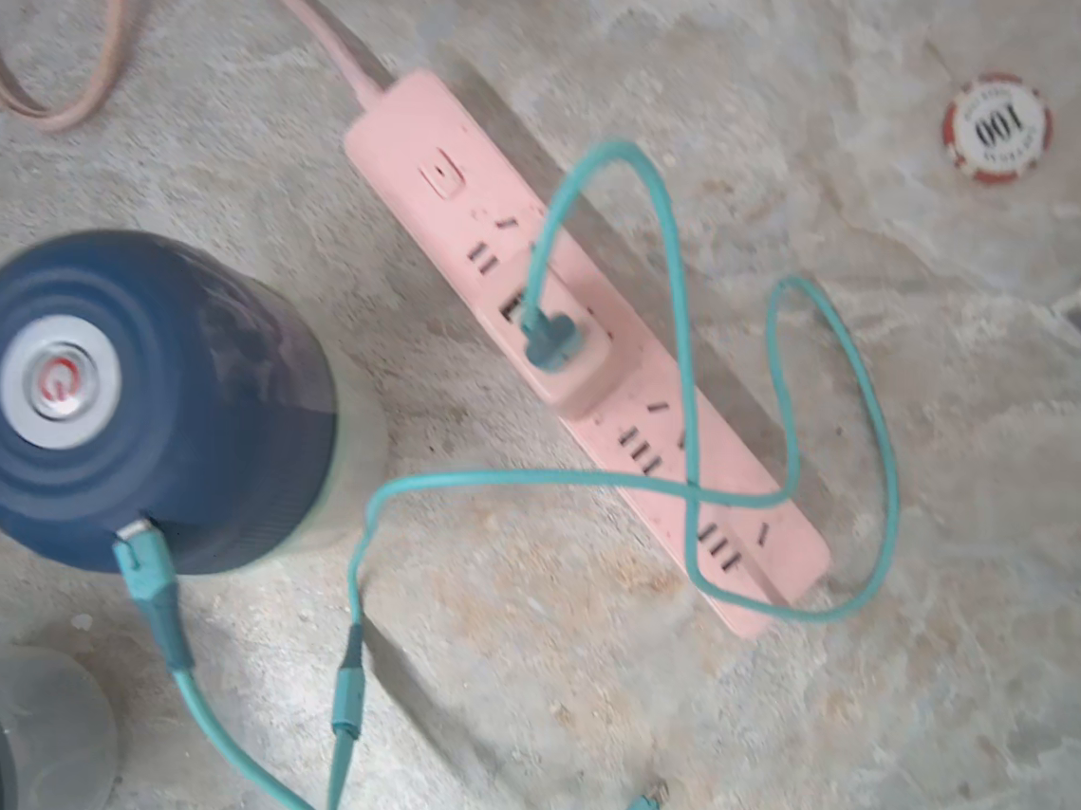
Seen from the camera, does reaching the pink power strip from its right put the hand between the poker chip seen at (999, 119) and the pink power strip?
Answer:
yes
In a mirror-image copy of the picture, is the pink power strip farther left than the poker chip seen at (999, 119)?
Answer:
no
